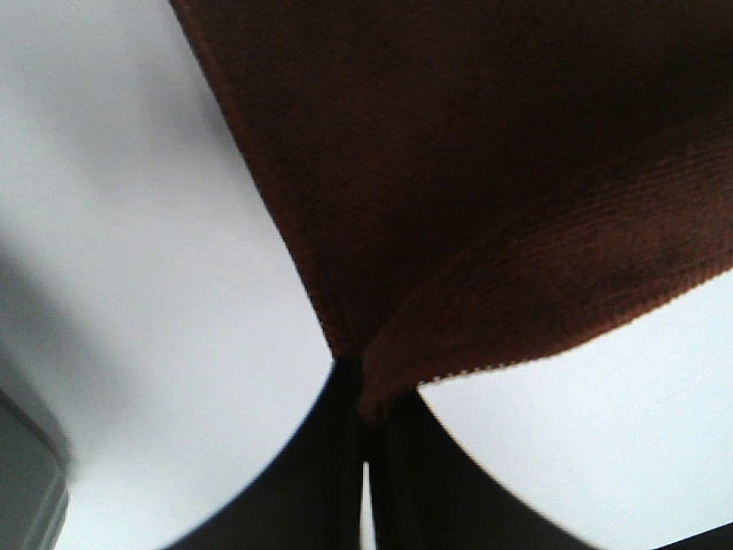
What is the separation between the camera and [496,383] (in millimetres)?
194

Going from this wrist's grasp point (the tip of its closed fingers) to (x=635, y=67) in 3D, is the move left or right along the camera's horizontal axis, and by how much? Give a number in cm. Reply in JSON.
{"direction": "right", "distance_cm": 6.4}

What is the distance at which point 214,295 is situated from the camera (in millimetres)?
170

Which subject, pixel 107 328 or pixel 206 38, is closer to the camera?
pixel 206 38

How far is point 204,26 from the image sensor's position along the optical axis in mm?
129

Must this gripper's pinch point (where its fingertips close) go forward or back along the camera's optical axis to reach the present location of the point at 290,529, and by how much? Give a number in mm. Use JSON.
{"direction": "back", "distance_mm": 59}

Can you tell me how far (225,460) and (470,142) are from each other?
14.5 cm

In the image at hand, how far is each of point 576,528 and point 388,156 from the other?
19.0 cm

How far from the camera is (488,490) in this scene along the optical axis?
71 millimetres

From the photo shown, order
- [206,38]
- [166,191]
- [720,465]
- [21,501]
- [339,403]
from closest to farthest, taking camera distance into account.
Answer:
[339,403] < [206,38] < [166,191] < [21,501] < [720,465]

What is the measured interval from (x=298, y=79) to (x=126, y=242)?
0.227 ft

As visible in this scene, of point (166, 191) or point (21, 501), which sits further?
point (21, 501)

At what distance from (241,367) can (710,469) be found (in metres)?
0.185

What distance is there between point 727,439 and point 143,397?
212mm

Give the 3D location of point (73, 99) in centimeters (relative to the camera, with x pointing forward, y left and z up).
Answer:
(14.0, 7.1, 3.7)

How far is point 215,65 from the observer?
132 mm

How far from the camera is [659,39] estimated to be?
0.132m

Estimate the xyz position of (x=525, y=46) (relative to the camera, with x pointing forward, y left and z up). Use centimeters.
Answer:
(13.3, -3.8, 4.8)

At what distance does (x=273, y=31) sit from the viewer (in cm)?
13.1

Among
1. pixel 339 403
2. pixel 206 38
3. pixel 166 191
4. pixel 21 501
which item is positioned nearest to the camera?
pixel 339 403

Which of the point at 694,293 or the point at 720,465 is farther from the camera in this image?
the point at 720,465

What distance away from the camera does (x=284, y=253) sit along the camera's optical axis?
0.164 meters

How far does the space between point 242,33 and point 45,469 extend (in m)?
0.156

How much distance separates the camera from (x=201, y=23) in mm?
129

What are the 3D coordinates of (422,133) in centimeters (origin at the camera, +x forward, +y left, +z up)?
(13.7, -1.4, 2.8)

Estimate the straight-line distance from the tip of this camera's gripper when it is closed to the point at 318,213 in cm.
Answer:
4.6

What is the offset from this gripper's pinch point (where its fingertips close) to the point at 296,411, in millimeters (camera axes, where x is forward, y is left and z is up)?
(75, 24, -24)
